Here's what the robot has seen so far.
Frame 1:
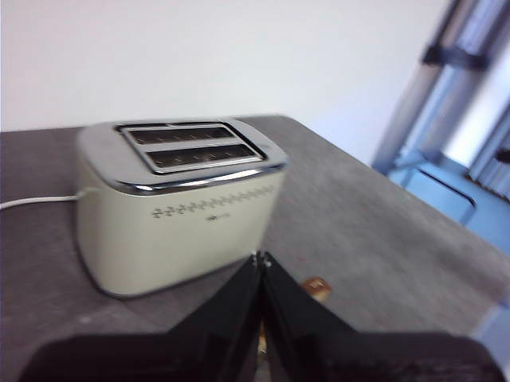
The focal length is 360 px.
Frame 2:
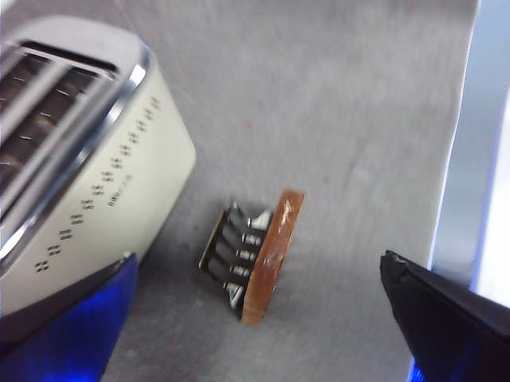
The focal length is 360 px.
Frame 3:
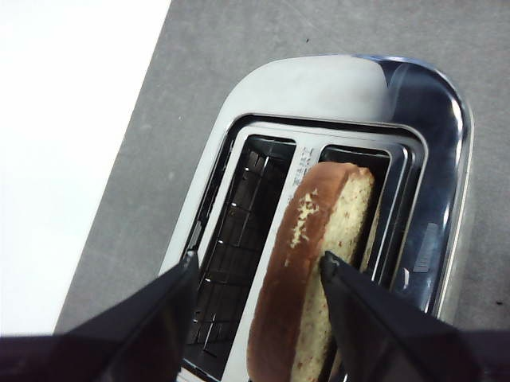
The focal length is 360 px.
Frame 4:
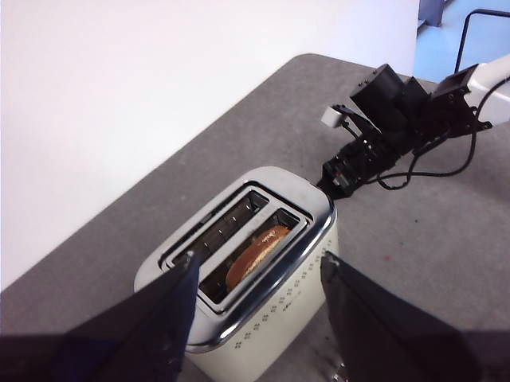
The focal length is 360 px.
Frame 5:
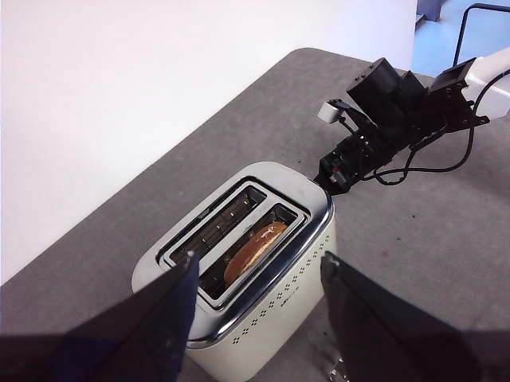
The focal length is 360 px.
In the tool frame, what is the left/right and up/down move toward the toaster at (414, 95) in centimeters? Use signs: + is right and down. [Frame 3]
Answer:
(+7.7, -5.2)
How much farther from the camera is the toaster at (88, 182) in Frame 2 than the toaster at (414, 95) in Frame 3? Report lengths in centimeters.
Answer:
9.6
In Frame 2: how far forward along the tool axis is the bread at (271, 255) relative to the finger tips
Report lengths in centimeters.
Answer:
12.9
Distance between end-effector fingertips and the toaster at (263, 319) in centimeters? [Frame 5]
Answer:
30.9
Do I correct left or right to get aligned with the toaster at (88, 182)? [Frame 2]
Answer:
left
